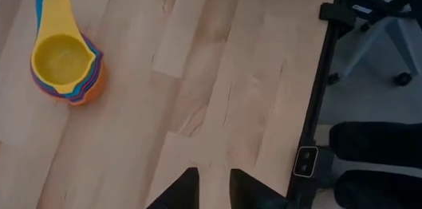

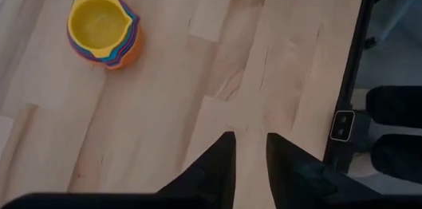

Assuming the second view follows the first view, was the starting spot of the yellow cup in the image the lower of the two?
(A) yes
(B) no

A

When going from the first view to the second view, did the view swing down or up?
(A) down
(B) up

A

